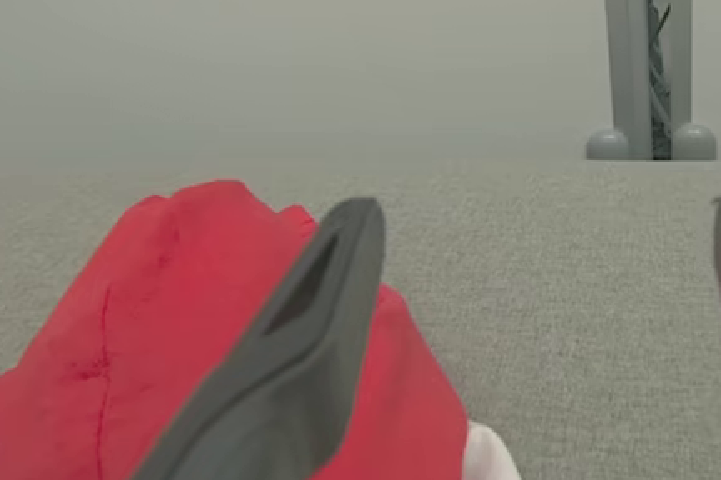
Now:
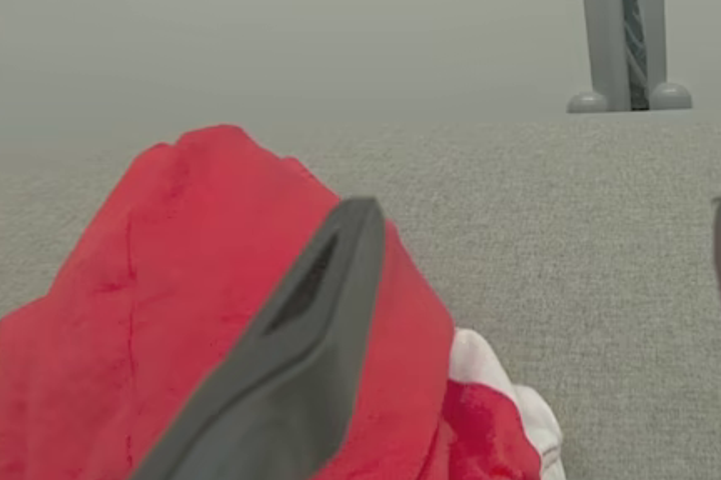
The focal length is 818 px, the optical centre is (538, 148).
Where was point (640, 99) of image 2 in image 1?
[662, 139]
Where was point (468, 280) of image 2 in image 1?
[482, 355]
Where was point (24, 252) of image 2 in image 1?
[7, 296]
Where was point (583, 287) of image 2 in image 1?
[608, 368]
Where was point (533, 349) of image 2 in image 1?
[553, 442]
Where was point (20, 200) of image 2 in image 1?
[9, 235]
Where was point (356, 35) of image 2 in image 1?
[370, 63]
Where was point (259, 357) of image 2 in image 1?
on the gripper
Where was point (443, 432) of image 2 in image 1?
out of view
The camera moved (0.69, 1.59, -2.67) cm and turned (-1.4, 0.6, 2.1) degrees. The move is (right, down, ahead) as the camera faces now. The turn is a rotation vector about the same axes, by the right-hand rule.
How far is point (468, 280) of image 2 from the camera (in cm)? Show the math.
Match in image 1: (482, 355)
Lens distortion: small
Corrected for the turn = (482, 355) rotated by (1.4, -0.6, -2.1) degrees = (481, 336)
Disparity in y = 336 − 280 = 56 px
Pixels from centre = 336 − 148 = 188 px
Depth = (focal length × move down − pixels from centre × move ahead) / disparity = (818 × 1.59 − 188 × (-2.67)) / 56 = (1300.62 − (-501.96)) / 56 = 1802.58 / 56 = 32.2 cm
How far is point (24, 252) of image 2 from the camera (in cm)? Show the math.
Match in image 1: (7, 296)
Lens distortion: small
Corrected for the turn = (7, 296) rotated by (1.4, -0.6, -2.1) degrees = (3, 296)
Disparity in y = 296 − 252 = 44 px
Pixels from centre = 296 − 148 = 148 px
Depth = (focal length × move down − pixels from centre × move ahead) / disparity = (818 × 1.59 − 148 × (-2.67)) / 44 = (1300.62 − (-395.16)) / 44 = 1695.78 / 44 = 38.5 cm
